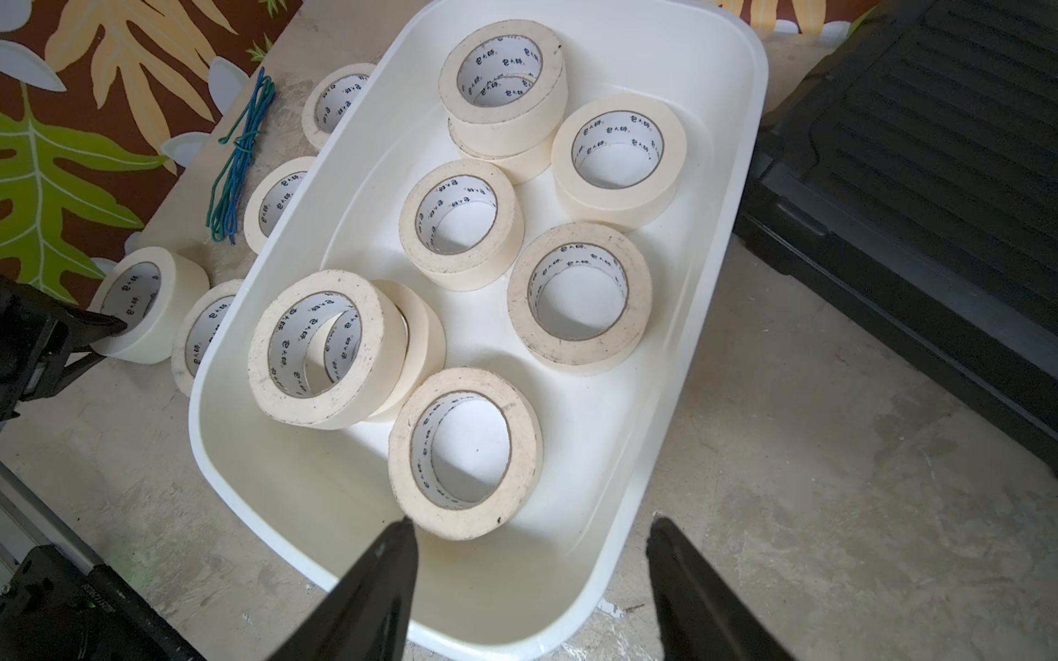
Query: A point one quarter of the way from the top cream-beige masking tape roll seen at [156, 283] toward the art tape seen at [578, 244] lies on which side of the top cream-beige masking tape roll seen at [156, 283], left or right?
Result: Right.
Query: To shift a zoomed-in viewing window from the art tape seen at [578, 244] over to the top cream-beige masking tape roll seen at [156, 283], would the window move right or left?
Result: Left.
